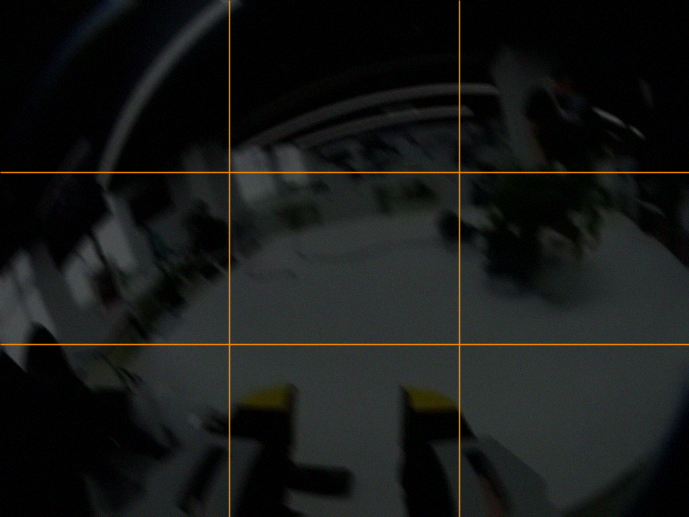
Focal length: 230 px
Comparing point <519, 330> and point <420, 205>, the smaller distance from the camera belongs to point <519, 330>.
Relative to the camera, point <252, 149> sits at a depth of 4.33 m.
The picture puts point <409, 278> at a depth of 0.57 m.
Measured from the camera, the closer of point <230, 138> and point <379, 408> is point <379, 408>.
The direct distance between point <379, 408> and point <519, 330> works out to 0.28 m.
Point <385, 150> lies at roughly 4.32 m from the camera.
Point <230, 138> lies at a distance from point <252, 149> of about 0.66 m.
